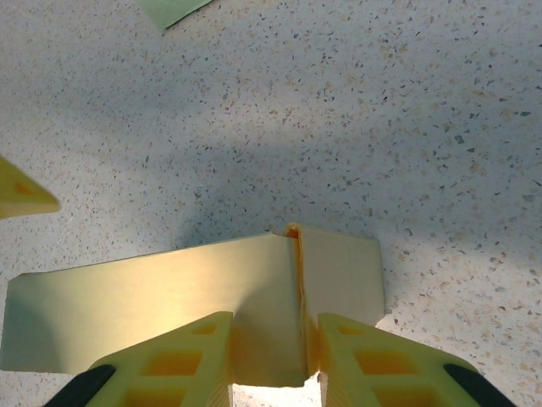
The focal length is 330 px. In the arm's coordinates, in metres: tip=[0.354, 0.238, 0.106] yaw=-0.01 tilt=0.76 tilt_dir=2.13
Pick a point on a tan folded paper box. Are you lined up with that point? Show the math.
Tan folded paper box: at (152, 298)
Going straight down, the gripper lands at: (277, 330)
Gap right in the image ≈ -0.042 m
Gap up in the image ≈ 0.008 m
Image right, in the arm's axes = (cos(yaw), sin(yaw)) = (cos(-0.01), sin(-0.01)) = (1.000, -0.010)
Image up, in the arm's axes = (-sin(yaw), cos(yaw)) = (0.010, 1.000)
Move = gap right × image right + gap up × image up = -0.042 × (1.000, -0.010) + 0.008 × (0.010, 1.000) = (-0.042, 0.008) m
Target = tip + move = (0.354, 0.238) + (-0.042, 0.008) = (0.312, 0.246) m
Distance to move = √((-0.042)² + 0.008²) = 0.043 m
Lined up (within 0.02 m)? 0.043 ≥ 0.02, so no
